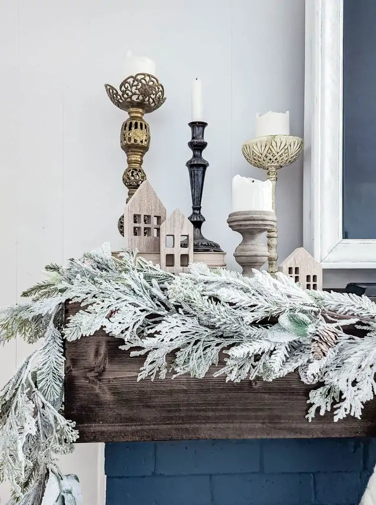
**The small wooden house at (143, 219) vs the surface at (269, 19): is the first one farther from the camera? Answer yes or no.**
No.

**What depth does the camera see the ornate brass candlestick at (136, 127) at in millimetres? A rough figure will do.**
1076mm.

**How far is the black wooden candlestick at (198, 188) from me, looking through this camera in millimetres? A rough figure will do.**
1067mm.

**I'd like the distance from the camera to the distressed cream candle holder at (271, 163). [millimetres] A rough figure will do.**
1103mm.

**Find out if the navy blue painted brick at (207, 457) is farther than 2000mm from the camera
Answer yes or no.**
No.

